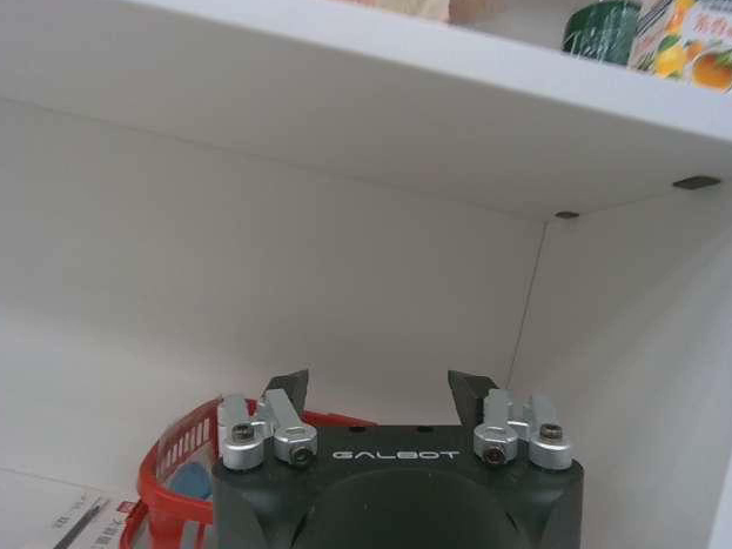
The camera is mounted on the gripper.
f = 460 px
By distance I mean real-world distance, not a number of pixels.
What is the Euclidean distance between pixel [651, 496] and pixel [347, 127]?
roughly 24.2 centimetres
Depth to pixel [485, 182], please.
Looks like 32.1 centimetres.
Is the gap between the camera and pixel [360, 403] smaller than 60 centimetres?
yes
Estimate the camera's range to pixel [651, 496].
Estimated at 21.3 centimetres.
For this image, determine the depth of pixel [723, 191].
About 21.5 centimetres.
what's the real distance pixel [282, 323] to pixel [723, 191]
Somewhere around 32.1 centimetres.
What's nearer the camera in this picture, pixel [282, 323] or pixel [612, 377]?
Looks like pixel [612, 377].
